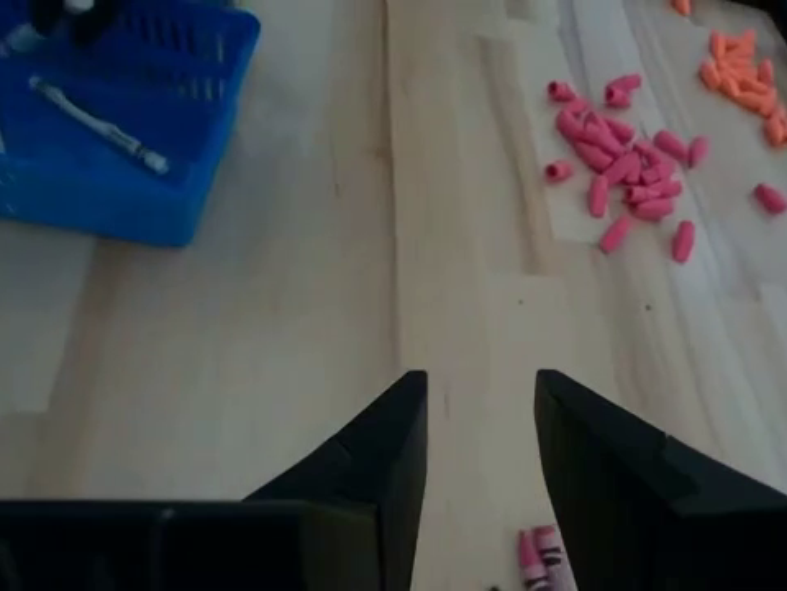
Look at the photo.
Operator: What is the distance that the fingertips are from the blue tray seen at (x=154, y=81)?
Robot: Roughly 260 mm
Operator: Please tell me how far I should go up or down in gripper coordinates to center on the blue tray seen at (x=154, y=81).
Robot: Up by 65 mm
